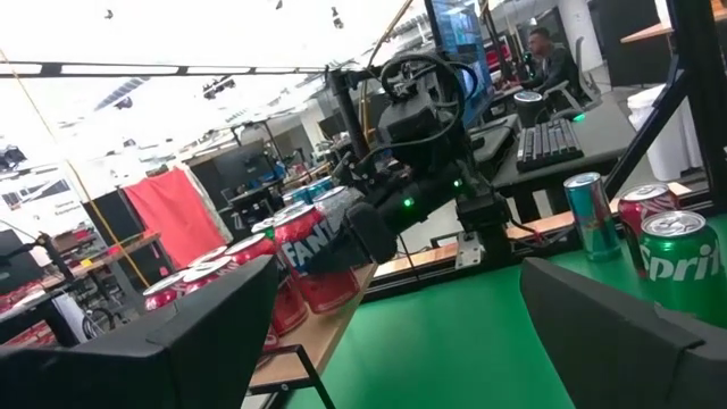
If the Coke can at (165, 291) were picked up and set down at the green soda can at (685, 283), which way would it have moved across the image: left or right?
Right
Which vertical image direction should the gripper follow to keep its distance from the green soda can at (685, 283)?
Up
